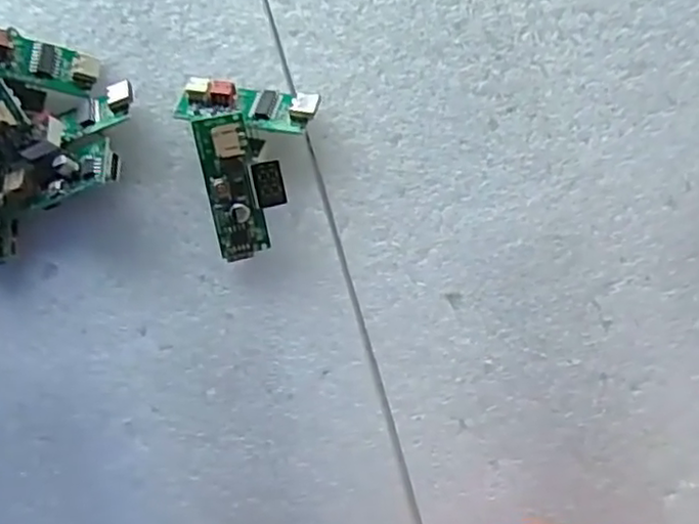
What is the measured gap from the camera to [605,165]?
7.39 inches

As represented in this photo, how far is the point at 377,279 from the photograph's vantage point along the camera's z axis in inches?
7.48

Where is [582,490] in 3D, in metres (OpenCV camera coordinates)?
(0.063, 0.062, 0.179)

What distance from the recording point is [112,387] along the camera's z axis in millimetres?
195

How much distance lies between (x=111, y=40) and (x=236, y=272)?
0.08 meters

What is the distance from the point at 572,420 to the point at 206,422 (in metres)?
0.10

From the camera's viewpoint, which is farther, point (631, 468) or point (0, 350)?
point (0, 350)

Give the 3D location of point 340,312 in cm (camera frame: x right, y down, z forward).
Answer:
(-0.3, 1.5, 19.0)

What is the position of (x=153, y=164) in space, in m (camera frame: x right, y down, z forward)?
(-0.058, -0.029, 0.202)

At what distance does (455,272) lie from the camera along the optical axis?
0.19 m

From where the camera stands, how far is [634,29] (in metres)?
0.19

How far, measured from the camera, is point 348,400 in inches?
7.40

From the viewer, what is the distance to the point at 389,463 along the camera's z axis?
184mm

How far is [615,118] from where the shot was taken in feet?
0.62

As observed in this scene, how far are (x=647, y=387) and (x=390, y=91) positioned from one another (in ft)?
0.35

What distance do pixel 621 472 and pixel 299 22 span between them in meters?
0.15

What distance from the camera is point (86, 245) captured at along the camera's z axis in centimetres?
20.1

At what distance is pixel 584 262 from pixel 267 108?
0.319 feet

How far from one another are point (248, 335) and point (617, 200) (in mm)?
110
